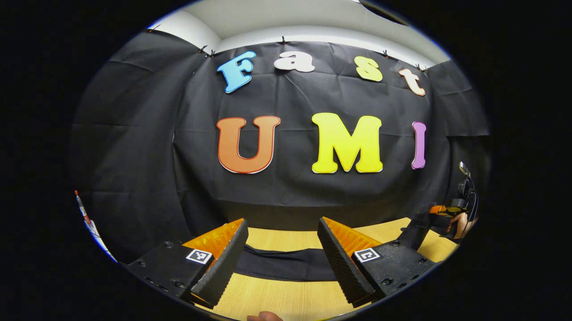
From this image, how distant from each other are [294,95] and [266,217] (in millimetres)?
692

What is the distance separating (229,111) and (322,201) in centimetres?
70.3

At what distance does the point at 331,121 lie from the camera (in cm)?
60.6

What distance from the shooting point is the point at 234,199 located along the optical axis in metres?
0.631

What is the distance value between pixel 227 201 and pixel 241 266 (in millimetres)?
368

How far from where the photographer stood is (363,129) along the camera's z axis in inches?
23.18

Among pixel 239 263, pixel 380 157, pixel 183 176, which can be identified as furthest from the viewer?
pixel 183 176

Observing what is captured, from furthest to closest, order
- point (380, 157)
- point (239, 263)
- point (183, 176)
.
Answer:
point (183, 176), point (380, 157), point (239, 263)

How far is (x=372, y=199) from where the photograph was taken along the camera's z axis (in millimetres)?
582

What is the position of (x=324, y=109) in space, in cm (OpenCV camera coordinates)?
(18.5, -28.4, 61.3)

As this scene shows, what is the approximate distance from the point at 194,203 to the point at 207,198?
0.129 meters

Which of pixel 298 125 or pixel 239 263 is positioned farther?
pixel 298 125

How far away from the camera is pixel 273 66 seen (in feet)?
2.153

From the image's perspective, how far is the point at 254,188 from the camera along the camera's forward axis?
62.9 cm

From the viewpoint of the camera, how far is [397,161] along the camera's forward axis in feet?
1.846

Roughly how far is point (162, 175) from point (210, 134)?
1.245ft

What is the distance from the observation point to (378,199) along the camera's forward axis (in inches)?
22.87

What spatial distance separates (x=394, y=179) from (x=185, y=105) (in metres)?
1.254

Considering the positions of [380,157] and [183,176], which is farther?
[183,176]

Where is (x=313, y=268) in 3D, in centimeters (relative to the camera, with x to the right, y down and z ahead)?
(9.7, 40.1, 34.5)

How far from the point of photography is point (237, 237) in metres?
0.105

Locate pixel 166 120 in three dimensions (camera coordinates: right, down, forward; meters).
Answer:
(-0.673, -0.273, 0.566)

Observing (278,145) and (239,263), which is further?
(278,145)
